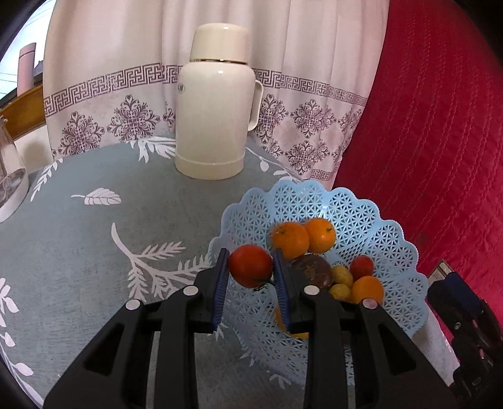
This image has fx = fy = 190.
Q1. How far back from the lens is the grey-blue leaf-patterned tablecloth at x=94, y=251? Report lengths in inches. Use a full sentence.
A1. The distance between the lens and the grey-blue leaf-patterned tablecloth at x=94, y=251 is 6.4 in.

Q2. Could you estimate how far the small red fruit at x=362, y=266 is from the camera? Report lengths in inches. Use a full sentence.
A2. The estimated depth of the small red fruit at x=362, y=266 from the camera is 6.9 in.

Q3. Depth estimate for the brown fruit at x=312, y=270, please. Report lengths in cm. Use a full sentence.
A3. The camera sees the brown fruit at x=312, y=270 at a depth of 15.8 cm.

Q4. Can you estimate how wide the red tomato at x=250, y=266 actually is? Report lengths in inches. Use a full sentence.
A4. Side to side, the width of the red tomato at x=250, y=266 is about 1.0 in.

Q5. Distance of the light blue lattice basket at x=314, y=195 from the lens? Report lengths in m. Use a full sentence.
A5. The estimated depth of the light blue lattice basket at x=314, y=195 from the camera is 0.229 m.

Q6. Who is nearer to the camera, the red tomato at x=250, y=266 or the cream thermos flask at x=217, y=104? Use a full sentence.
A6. Of the red tomato at x=250, y=266 and the cream thermos flask at x=217, y=104, nearest the camera position is the red tomato.

